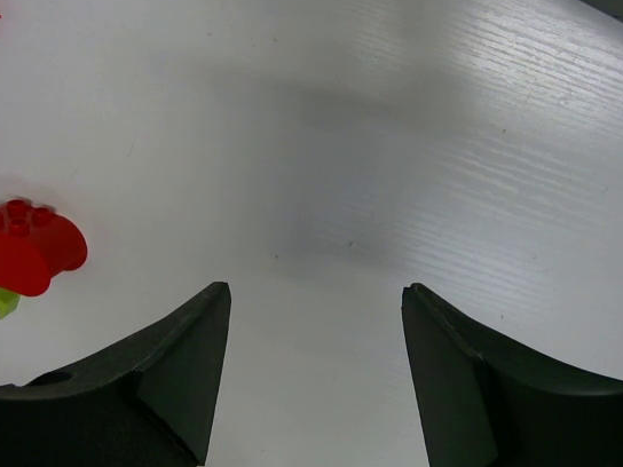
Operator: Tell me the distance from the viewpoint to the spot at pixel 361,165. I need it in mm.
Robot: Approximately 214 millimeters.
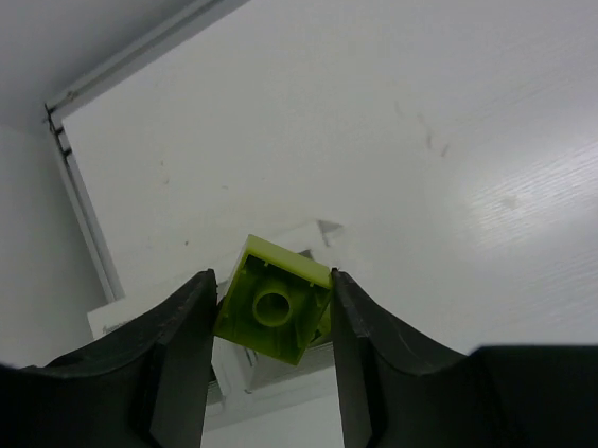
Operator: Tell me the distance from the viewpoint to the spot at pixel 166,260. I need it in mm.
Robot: Approximately 435 millimeters.
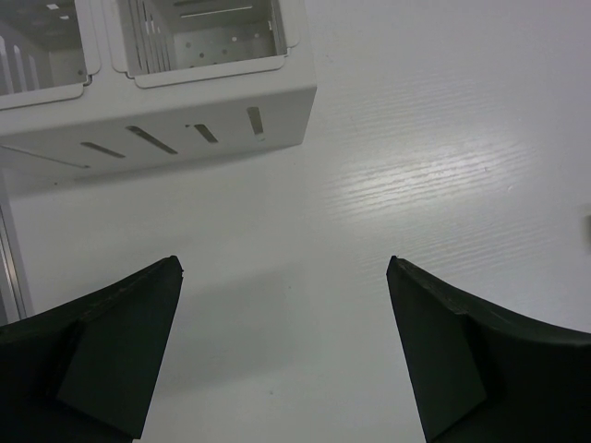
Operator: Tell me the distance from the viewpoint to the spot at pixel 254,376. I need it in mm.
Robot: Approximately 292 millimeters.
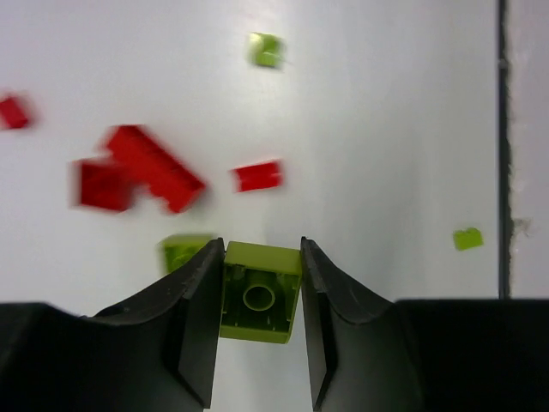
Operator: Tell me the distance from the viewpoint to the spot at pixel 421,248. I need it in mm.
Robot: Approximately 230 millimeters.
